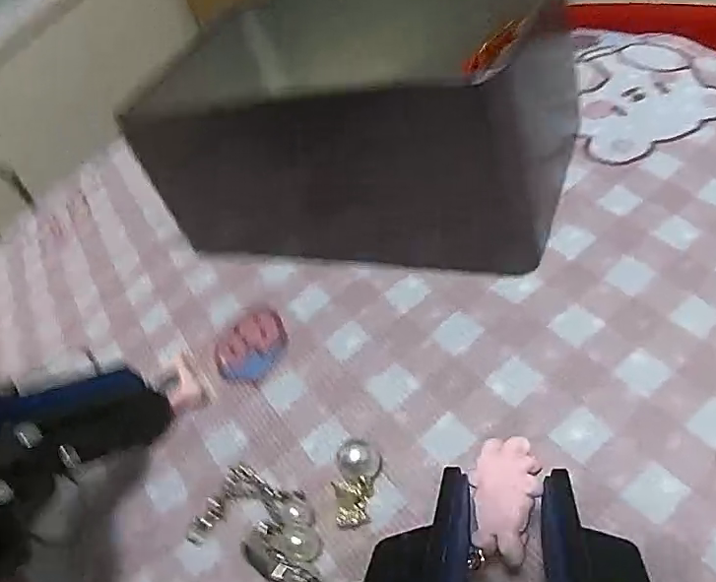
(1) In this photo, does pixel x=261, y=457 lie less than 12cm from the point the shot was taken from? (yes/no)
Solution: no
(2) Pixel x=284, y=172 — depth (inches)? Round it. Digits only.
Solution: 7
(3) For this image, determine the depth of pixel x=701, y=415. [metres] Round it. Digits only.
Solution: 0.13
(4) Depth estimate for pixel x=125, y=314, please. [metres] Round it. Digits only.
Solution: 0.24
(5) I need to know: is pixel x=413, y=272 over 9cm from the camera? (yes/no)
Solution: yes
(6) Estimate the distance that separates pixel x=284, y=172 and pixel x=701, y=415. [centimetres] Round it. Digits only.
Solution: 14
